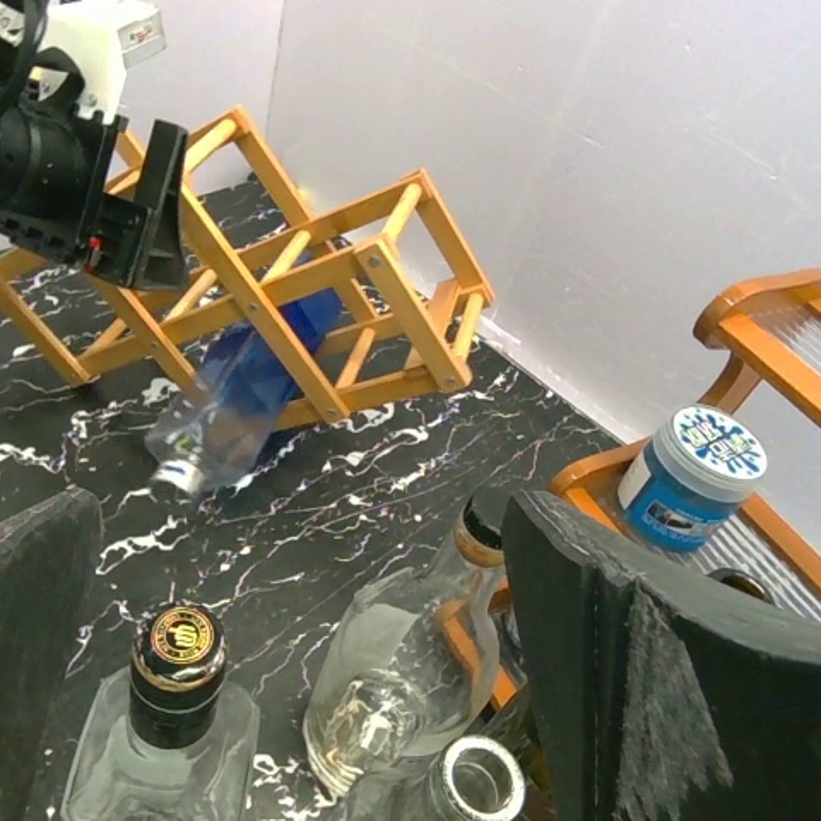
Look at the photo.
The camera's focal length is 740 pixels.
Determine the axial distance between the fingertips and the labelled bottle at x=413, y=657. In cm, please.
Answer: 6.3
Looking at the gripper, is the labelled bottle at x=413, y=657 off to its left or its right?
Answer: right
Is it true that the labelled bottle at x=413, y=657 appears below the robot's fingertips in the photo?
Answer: yes
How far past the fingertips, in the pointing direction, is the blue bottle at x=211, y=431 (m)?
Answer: 0.263
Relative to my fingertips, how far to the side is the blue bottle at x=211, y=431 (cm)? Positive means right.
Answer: -8.5
